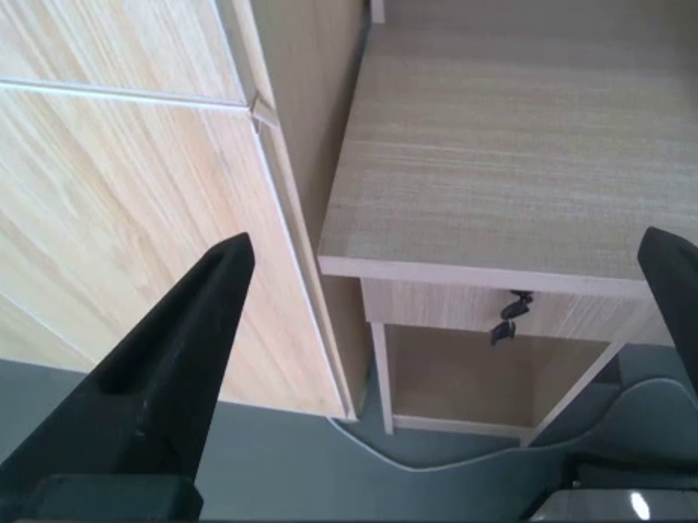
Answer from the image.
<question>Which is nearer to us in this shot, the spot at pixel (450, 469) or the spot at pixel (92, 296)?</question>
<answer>The spot at pixel (92, 296)</answer>
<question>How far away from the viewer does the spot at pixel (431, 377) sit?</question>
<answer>88.6 cm</answer>
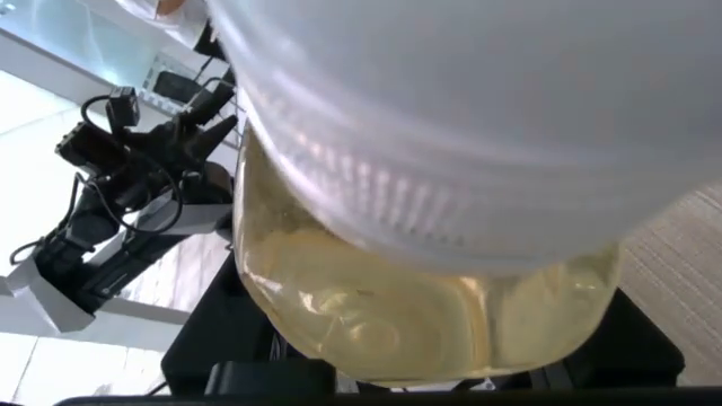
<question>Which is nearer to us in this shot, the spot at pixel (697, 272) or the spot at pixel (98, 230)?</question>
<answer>The spot at pixel (697, 272)</answer>
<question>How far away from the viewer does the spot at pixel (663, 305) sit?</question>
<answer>26.1 cm</answer>
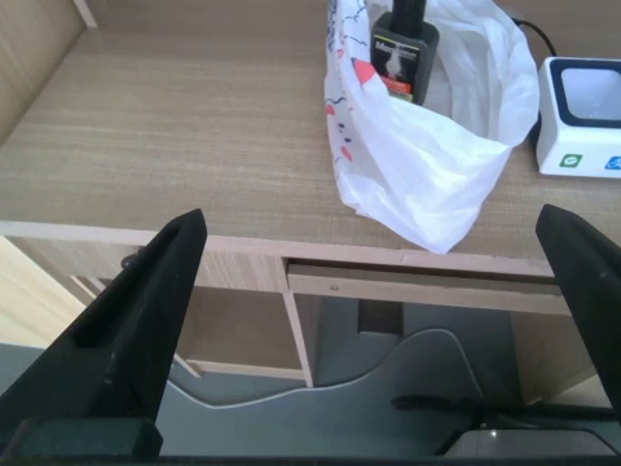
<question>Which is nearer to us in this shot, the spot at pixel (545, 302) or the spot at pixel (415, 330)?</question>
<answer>The spot at pixel (545, 302)</answer>
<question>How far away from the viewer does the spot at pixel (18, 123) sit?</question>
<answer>49.9 cm</answer>
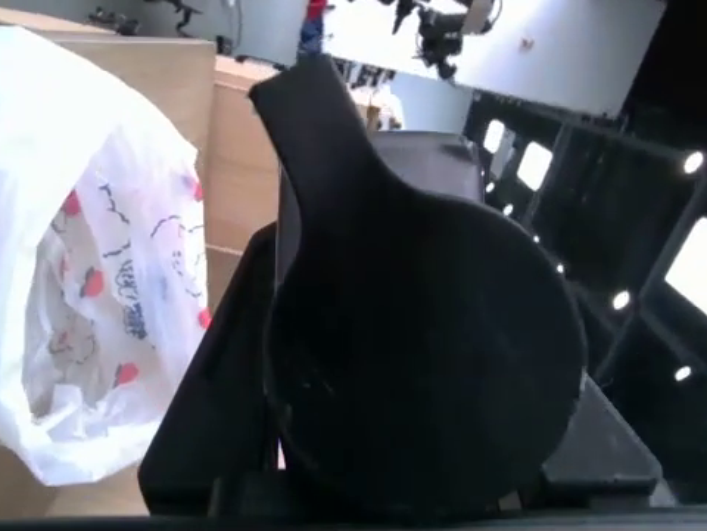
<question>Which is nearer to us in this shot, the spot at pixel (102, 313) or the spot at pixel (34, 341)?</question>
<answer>The spot at pixel (34, 341)</answer>
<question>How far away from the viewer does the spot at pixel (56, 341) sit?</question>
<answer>41.0 cm</answer>
